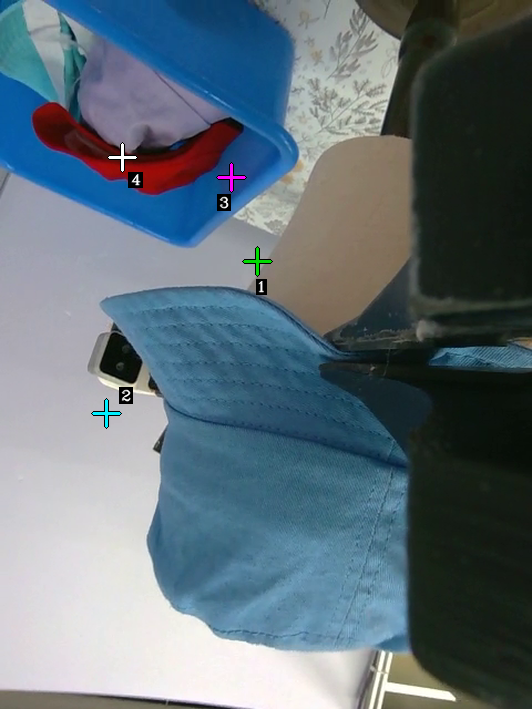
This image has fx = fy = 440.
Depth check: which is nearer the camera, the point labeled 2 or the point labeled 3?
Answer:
point labeled 3
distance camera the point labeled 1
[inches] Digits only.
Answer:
36.5
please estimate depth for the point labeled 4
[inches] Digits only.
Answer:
18.4
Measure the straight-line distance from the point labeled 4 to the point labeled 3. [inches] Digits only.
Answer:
5.4
